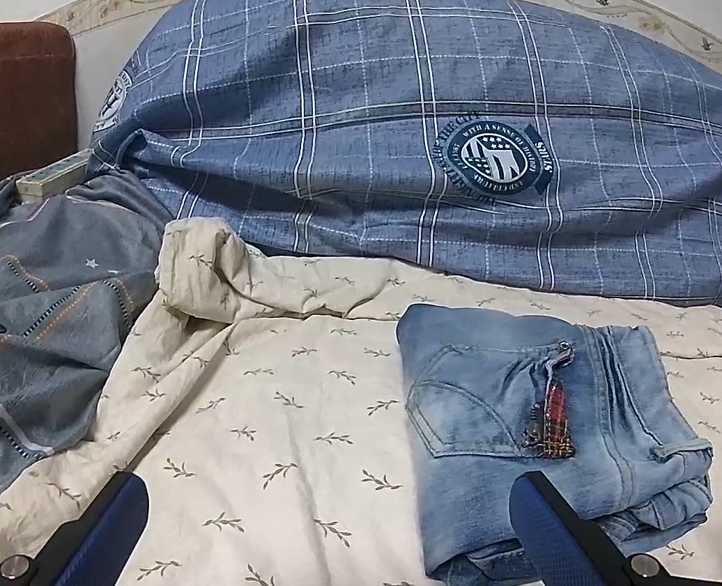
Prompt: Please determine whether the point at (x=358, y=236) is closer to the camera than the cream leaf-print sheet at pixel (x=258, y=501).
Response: no

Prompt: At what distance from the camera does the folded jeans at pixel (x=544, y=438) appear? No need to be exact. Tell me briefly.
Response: Estimated at 22 cm.

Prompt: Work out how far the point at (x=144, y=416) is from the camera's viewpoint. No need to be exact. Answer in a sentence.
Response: I'd say 28 cm.

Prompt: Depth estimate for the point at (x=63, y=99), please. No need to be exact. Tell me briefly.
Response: Depth: 72 cm.

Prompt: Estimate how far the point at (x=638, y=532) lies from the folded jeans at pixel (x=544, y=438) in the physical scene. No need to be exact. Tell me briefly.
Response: About 10 cm.

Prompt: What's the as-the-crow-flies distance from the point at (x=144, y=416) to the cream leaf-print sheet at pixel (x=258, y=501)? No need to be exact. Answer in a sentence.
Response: They're about 12 cm apart.

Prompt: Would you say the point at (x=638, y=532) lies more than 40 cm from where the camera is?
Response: no

